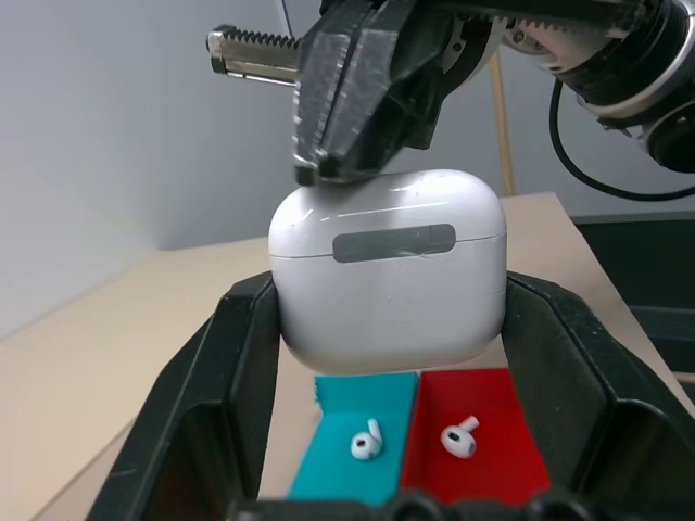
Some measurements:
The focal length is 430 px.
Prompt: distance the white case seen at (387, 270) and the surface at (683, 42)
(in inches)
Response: approx 8.8 inches

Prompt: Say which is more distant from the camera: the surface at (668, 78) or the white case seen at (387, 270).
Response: I think the surface at (668, 78).

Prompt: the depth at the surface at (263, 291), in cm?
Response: I'd estimate 8.7 centimetres.

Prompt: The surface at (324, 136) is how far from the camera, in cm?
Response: 7.0 centimetres or so.

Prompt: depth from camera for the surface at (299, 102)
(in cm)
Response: Approximately 7.6 centimetres.

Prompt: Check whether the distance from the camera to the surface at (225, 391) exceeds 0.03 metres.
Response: Yes

